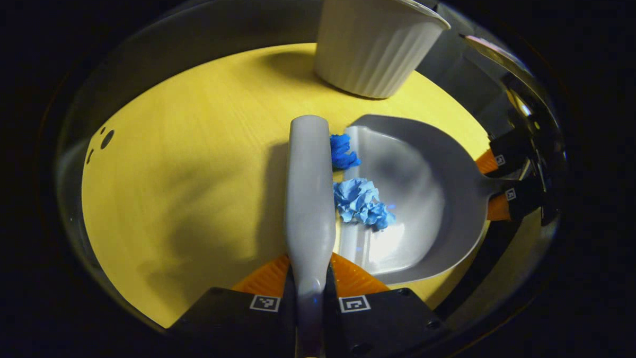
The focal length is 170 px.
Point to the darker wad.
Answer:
[343, 151]

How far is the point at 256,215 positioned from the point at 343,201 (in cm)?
8.4

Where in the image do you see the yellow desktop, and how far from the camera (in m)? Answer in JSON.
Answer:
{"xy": [184, 169], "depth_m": 0.150}

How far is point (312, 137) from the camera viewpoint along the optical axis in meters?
0.13

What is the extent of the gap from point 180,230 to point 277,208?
0.11m

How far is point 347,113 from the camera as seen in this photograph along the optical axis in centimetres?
22.5

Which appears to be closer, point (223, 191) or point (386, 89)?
point (223, 191)

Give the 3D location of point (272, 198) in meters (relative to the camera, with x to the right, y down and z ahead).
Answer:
(-0.044, 0.022, 0.161)

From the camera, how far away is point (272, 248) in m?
0.14

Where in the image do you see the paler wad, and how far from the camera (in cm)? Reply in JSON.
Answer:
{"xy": [362, 201], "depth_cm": 15.6}

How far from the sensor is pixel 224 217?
144mm

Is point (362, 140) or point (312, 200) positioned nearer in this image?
point (312, 200)

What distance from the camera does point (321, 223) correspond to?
108mm

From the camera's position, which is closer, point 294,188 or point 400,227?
point 294,188

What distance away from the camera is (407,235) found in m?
0.17

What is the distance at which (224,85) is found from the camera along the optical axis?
20.5 centimetres

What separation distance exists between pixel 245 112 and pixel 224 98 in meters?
0.05

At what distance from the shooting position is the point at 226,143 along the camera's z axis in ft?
0.56

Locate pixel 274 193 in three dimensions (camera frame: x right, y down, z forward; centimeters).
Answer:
(-4.3, 1.6, 16.3)

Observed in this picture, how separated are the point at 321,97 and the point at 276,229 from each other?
8.38 inches
